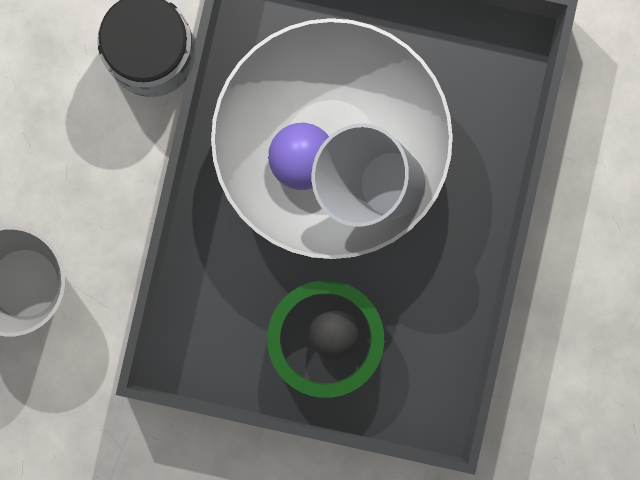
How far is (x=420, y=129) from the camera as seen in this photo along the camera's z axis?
1.627 m

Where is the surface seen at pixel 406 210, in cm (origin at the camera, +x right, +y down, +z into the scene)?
(7.1, -2.4, 157.6)

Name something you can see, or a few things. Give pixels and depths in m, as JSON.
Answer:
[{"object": "ball", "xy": [295, 154], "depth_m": 1.593}, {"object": "cup", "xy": [366, 176], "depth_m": 1.616}]

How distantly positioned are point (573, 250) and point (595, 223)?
1.18 inches

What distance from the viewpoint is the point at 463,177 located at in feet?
5.420

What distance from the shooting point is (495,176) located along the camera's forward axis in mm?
1652

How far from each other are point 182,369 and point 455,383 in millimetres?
233

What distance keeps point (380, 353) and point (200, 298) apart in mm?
166

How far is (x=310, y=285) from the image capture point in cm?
160.0

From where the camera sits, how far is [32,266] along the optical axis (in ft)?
5.402

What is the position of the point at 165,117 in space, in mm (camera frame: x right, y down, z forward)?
(-133, -105, 1657)

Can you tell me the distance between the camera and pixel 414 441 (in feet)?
5.386

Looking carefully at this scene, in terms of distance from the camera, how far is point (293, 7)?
5.441 feet

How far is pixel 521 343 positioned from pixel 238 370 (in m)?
0.243

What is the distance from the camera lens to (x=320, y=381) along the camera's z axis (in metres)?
1.644
